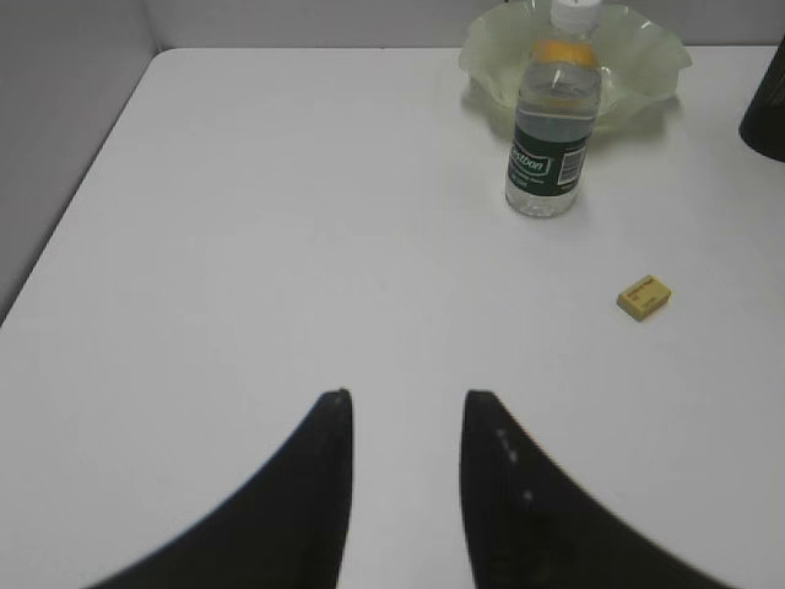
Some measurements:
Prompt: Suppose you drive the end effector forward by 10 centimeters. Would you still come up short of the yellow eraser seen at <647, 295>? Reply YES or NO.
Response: YES

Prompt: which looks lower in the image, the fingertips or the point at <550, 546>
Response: the point at <550, 546>

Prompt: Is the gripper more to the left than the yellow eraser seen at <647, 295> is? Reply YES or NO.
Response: YES

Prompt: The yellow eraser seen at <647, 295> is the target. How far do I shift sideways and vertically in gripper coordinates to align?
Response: 17.6 centimeters to the right / 9.6 centimeters down

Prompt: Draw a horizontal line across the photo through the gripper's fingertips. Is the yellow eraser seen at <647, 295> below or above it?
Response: above

